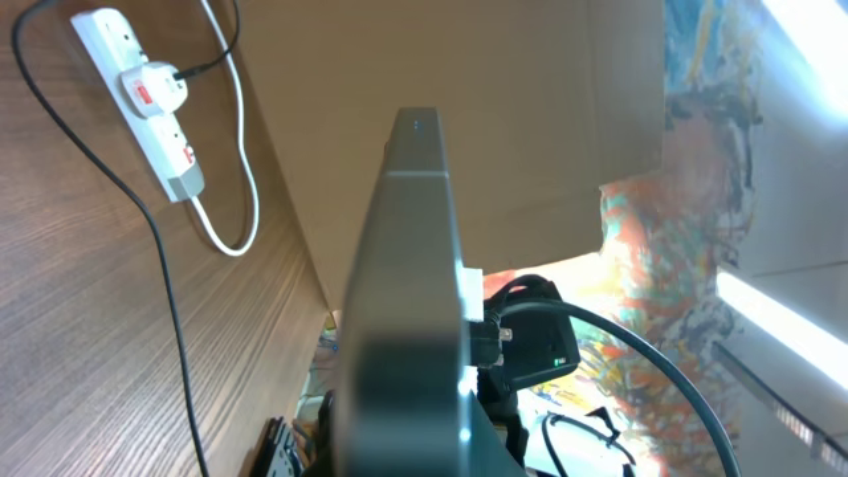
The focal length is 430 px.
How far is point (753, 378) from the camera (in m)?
2.792
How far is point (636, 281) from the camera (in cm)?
255.4
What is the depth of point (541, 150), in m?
0.883
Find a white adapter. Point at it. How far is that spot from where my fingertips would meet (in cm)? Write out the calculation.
Where the fingertips would meet: at (420, 392), depth ≈ 9.5 cm
White adapter: at (101, 25), depth ≈ 41.5 cm
Ahead = object depth - fingertip depth = 41.5 - 9.5 = 32.0 cm
Right of the fingertips ≈ -31.5 cm
Down from the fingertips ≈ -24.3 cm
Distance = √(ahead² + right² + down²) = √(32.0² + (-31.5)² + (-24.3)²) = 51.1 cm
